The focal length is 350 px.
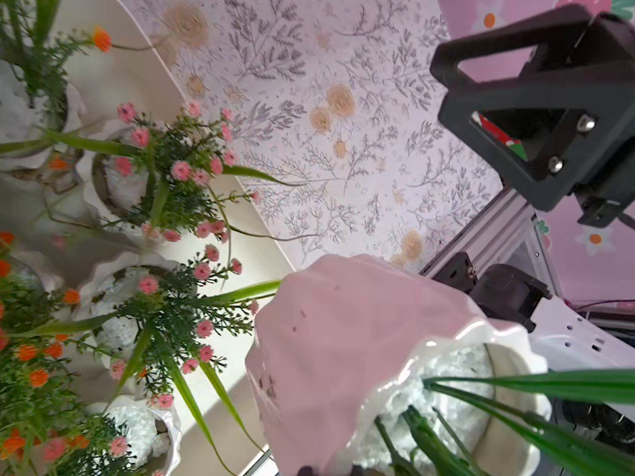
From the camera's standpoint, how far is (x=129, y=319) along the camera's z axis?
24.3 centimetres

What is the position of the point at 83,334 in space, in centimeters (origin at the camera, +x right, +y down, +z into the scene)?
(-15.3, 6.0, 23.5)

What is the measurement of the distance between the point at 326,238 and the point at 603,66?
0.313 m

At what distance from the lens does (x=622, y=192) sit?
16.1 cm

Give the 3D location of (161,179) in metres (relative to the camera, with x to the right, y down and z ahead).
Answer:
(-0.094, -0.032, 0.223)

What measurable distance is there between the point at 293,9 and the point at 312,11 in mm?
26

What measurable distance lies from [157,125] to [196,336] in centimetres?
12.7

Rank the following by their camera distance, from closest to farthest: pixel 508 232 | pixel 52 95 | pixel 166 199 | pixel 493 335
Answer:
pixel 493 335 → pixel 166 199 → pixel 52 95 → pixel 508 232

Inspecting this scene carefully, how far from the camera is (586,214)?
0.574 feet

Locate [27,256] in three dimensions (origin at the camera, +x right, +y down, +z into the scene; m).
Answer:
(-0.196, 0.013, 0.250)

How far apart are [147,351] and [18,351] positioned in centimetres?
6.3

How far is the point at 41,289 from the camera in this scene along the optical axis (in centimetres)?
23.9

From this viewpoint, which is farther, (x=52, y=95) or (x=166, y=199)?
(x=52, y=95)

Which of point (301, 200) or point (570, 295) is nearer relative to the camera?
point (301, 200)

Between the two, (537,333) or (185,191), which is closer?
(185,191)

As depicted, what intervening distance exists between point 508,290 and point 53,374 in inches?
16.67

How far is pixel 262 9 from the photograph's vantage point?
0.421m

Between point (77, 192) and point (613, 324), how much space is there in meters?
0.795

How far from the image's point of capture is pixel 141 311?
228 millimetres

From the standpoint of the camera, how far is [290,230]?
0.414m

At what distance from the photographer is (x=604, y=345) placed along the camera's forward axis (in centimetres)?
36.0

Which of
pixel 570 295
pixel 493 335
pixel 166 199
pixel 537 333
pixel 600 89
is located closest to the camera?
pixel 493 335

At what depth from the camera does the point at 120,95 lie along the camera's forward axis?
1.134 ft
